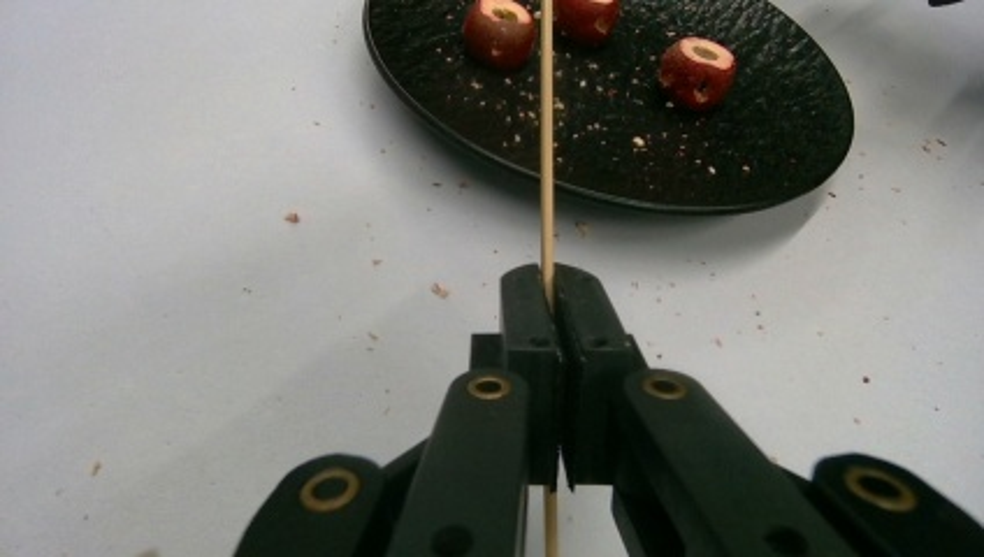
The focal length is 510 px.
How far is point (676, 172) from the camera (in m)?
0.180
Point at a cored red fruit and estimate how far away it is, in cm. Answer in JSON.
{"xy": [699, 66], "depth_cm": 19.9}
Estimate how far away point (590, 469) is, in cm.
7.8
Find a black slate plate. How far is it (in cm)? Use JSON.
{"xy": [725, 161], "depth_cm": 19.0}
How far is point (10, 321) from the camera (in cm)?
13.1
